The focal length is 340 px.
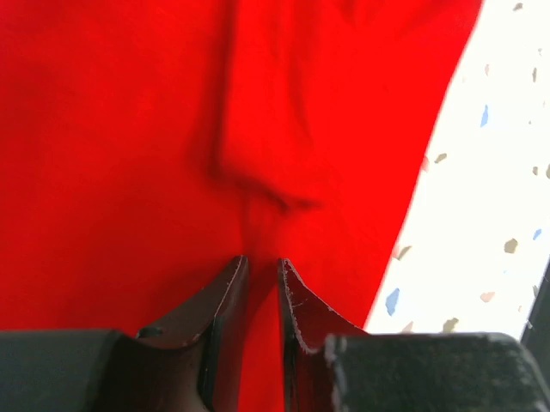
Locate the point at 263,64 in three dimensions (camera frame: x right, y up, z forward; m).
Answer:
(-0.007, 0.061, 0.140)

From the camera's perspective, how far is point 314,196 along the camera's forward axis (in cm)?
15.7

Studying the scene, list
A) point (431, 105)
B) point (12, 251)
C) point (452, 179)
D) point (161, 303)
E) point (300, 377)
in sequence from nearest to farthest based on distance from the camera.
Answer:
point (300, 377) → point (12, 251) → point (161, 303) → point (431, 105) → point (452, 179)

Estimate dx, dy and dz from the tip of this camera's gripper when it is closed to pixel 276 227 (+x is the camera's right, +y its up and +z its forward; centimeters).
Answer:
(0.6, 1.6, 0.2)

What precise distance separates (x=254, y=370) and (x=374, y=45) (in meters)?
0.166

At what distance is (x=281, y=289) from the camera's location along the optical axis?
0.108 m

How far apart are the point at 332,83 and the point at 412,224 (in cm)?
9.6

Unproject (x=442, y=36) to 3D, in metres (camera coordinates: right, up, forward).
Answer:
(0.090, 0.096, 0.184)

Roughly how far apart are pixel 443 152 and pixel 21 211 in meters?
0.212

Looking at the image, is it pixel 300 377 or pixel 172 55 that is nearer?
pixel 300 377

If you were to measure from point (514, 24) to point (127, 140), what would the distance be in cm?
25.5

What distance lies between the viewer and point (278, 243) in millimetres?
151

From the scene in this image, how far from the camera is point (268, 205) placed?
0.489 feet

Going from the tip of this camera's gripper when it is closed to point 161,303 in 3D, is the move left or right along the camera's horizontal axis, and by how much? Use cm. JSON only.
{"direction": "left", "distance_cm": 3.9}

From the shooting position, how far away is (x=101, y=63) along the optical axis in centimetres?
11.7

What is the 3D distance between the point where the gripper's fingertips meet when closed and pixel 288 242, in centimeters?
1.6

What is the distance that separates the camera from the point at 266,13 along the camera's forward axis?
14.0 centimetres

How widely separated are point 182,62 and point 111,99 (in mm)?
30

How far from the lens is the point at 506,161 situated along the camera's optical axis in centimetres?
23.1

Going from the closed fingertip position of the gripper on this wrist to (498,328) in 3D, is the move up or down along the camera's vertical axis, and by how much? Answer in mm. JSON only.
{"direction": "down", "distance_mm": 63}

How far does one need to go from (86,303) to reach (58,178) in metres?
0.046

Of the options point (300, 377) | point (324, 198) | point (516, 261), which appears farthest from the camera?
point (516, 261)

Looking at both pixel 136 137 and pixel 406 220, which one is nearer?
pixel 136 137

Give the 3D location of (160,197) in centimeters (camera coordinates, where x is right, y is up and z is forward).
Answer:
(-4.7, 0.4, 12.9)

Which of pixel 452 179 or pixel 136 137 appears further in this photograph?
pixel 452 179

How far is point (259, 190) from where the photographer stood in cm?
14.6

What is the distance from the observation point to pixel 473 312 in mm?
229
